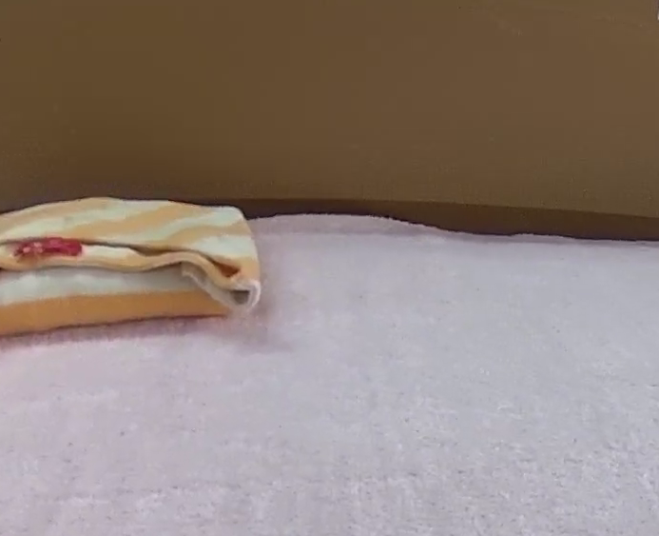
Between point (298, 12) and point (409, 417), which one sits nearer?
point (409, 417)

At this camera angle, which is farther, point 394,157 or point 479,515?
point 394,157

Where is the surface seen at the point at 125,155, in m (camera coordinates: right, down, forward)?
(-0.153, -0.086, 0.511)

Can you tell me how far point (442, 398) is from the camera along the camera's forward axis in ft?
1.12

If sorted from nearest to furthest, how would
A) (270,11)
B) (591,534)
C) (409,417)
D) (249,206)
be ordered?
(591,534), (409,417), (270,11), (249,206)

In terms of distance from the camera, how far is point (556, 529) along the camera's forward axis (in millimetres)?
258

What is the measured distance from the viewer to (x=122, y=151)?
509 mm

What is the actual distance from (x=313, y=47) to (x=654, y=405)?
32.8 centimetres

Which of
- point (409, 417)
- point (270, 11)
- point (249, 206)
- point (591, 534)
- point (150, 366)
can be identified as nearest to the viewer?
point (591, 534)

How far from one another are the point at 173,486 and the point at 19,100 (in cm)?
33.5

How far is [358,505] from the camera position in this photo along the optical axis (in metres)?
0.28

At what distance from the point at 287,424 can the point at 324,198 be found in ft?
0.83

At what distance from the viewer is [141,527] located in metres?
0.27

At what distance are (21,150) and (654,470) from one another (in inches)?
18.66

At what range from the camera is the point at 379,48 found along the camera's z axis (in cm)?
48.9

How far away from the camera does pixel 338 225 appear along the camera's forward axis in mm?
534

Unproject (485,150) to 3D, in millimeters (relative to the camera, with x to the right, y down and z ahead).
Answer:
(116, -91, 530)

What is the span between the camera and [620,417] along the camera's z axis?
32.4 cm

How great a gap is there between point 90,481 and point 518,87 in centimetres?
39.5

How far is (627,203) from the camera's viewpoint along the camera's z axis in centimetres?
55.1

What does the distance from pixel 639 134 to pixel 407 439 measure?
347mm

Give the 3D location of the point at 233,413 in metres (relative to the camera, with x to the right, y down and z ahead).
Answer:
(-0.047, 0.068, 0.334)

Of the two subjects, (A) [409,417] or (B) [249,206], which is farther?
(B) [249,206]
